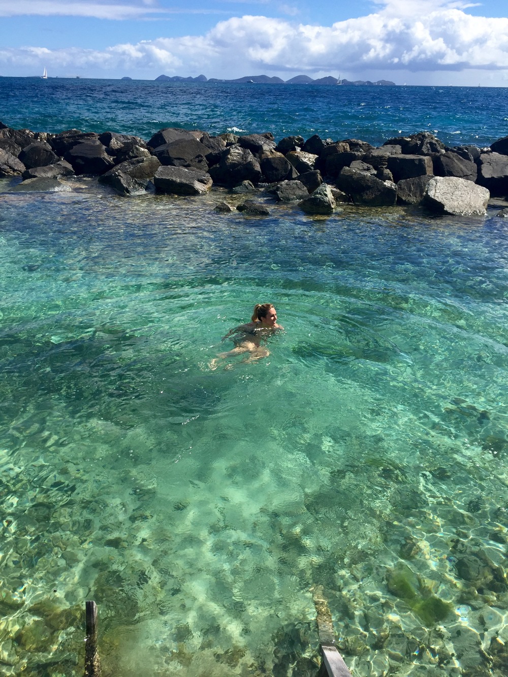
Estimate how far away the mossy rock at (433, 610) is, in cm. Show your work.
Opposite edges: (421, 620), (450, 604)
Actual size: about 28.0 cm
Size in the image = sqrt((450 - 421)^2 + (620 - 604)^2) = 33 px
Focal length: about 500 px
Depth = focal length * actual size / size in the image = 500 * 28.0 / 33 = 424.2 cm
